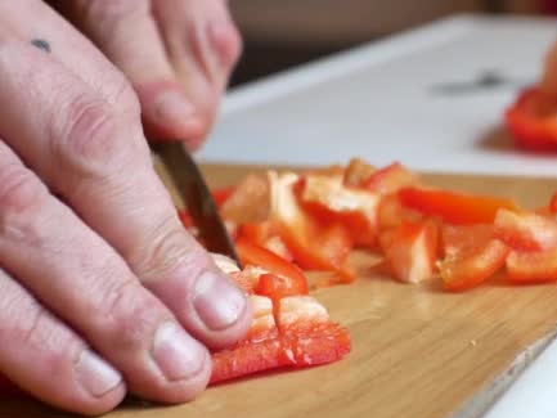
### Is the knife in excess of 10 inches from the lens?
yep

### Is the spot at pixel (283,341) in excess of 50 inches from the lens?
nope

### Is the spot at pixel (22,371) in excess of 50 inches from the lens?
nope

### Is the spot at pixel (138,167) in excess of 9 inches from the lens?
yep

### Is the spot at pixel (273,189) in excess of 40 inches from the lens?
nope

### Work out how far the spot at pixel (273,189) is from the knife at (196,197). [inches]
approx. 1.0 inches

